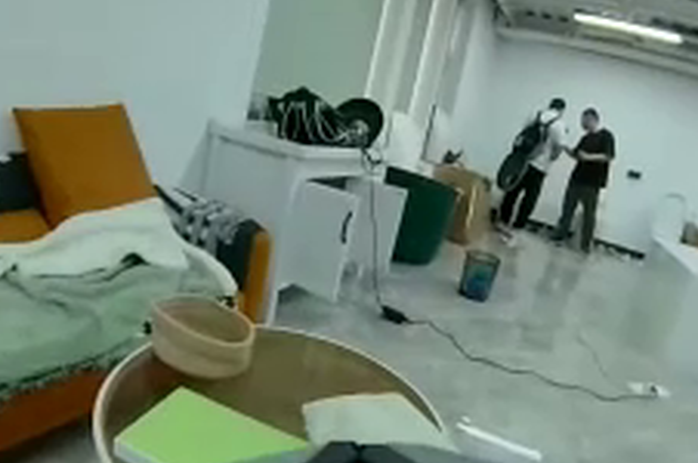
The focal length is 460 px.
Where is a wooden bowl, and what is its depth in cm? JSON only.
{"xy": [202, 347], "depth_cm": 77.9}
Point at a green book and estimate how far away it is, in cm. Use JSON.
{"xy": [186, 433], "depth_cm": 61.7}
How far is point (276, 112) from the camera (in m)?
2.220
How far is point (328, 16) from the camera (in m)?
2.834
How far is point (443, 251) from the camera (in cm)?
387.0
